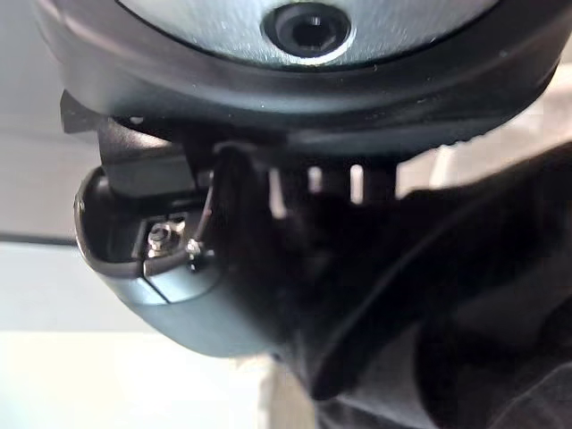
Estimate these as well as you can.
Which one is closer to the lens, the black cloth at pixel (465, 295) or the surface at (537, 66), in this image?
The surface at (537, 66) is closer to the camera.
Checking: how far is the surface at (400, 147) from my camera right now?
6.5 centimetres.
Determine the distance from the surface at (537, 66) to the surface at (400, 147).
Approximately 2.9 centimetres.
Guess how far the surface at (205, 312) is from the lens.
I'd estimate 6.4 centimetres.
